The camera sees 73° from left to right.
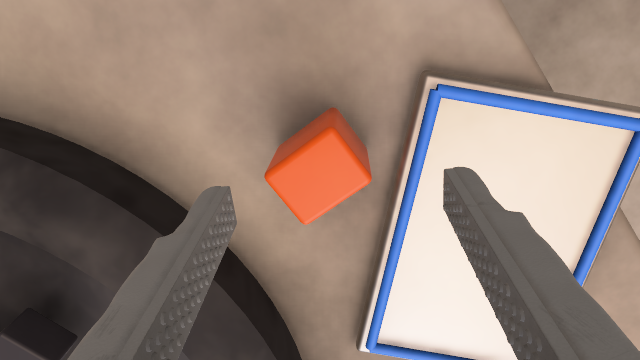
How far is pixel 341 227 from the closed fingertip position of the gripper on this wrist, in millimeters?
152

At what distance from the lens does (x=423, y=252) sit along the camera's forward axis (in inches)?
12.11

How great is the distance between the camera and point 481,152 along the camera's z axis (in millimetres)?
280

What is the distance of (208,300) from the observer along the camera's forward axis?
282 mm

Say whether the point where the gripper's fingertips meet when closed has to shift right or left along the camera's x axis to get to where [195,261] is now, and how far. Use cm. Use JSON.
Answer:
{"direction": "left", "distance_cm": 4.2}

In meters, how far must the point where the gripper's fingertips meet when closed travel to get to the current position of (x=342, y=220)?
0.15

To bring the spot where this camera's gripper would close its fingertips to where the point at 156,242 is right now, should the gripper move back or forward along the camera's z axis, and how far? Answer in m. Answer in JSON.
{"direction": "back", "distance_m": 0.037}

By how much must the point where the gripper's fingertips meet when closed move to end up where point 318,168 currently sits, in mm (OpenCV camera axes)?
(-7, -13, 71)

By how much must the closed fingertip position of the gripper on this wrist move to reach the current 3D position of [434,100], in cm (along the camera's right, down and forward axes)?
(6.3, -5.5, 9.6)

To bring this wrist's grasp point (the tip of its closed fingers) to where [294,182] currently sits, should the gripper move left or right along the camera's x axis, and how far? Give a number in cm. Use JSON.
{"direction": "left", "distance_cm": 2.1}

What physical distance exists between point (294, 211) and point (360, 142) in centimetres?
6.8

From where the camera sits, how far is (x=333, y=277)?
1.092ft

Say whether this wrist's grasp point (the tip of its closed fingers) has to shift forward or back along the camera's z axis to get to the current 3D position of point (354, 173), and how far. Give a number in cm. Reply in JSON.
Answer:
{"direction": "forward", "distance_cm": 7.1}

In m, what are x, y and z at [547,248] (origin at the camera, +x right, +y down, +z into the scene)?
(0.056, 0.017, 0.107)

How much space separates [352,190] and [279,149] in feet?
0.21

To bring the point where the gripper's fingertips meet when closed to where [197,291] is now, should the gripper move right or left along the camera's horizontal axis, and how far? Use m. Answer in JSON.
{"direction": "left", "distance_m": 0.042}

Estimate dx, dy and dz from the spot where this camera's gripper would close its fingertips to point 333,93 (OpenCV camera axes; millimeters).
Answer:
(2, -63, 116)

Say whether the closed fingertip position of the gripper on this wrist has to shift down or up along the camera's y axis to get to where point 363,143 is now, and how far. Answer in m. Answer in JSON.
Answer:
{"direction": "up", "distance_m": 0.031}

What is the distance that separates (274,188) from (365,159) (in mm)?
57

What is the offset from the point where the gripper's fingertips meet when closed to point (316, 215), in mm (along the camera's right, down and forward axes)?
(-8, 14, 81)
